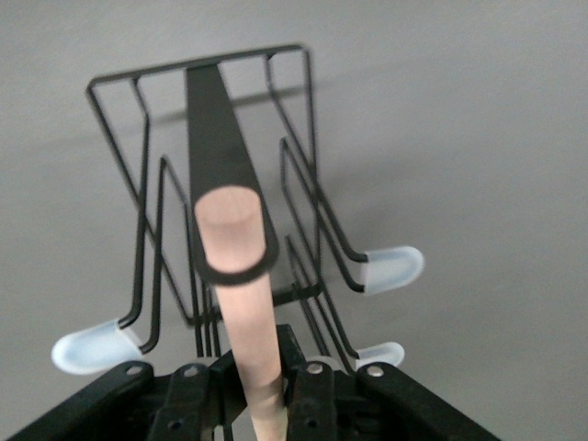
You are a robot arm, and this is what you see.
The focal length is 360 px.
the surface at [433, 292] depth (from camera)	41 centimetres
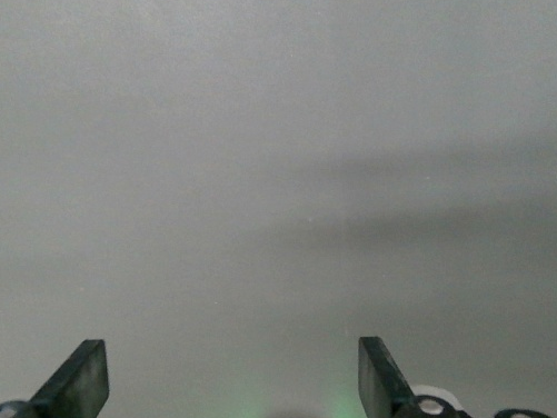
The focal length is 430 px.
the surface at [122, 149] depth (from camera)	54 centimetres
